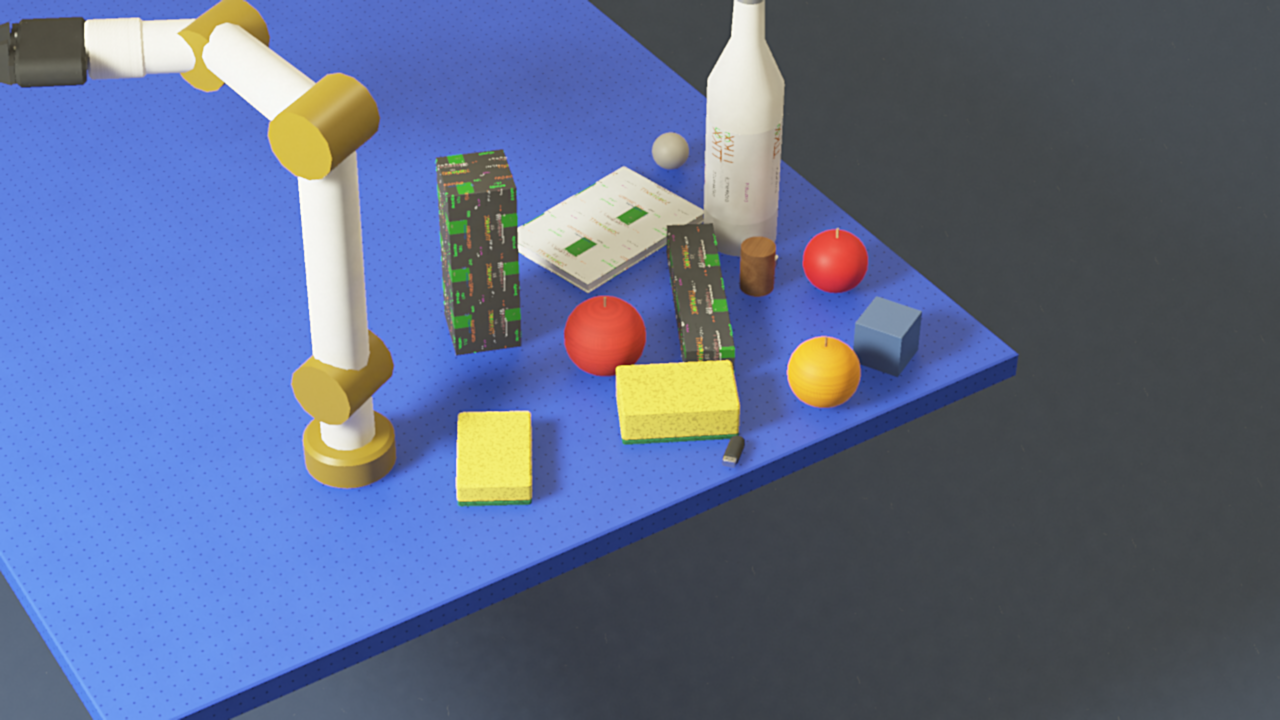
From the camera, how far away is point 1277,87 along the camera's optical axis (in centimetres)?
391.4

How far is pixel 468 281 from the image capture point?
2265mm

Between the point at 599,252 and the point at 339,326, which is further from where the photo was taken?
the point at 599,252

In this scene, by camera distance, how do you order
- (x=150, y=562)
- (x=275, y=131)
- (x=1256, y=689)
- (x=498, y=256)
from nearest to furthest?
(x=275, y=131) → (x=150, y=562) → (x=498, y=256) → (x=1256, y=689)

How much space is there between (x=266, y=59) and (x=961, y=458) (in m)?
1.40

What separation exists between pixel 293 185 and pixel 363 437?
0.48 metres

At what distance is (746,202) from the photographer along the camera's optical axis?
2.41 metres

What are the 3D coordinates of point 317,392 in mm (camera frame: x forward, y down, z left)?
(2108, 29, 286)

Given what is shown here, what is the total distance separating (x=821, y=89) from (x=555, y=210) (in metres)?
1.49

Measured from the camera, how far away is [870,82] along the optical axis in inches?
154.20

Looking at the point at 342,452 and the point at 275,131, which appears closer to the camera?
the point at 275,131

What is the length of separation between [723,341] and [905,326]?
0.17m

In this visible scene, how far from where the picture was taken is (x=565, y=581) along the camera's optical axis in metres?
3.00

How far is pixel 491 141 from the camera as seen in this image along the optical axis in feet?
8.57

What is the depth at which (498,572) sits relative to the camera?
6.839 feet

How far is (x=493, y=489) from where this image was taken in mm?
2137

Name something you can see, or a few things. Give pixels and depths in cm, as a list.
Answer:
- cylinder [757,266]: 237.2 cm
- box [699,294]: 233.9 cm

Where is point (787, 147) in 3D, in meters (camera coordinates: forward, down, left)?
(3.766, -0.337, -0.234)
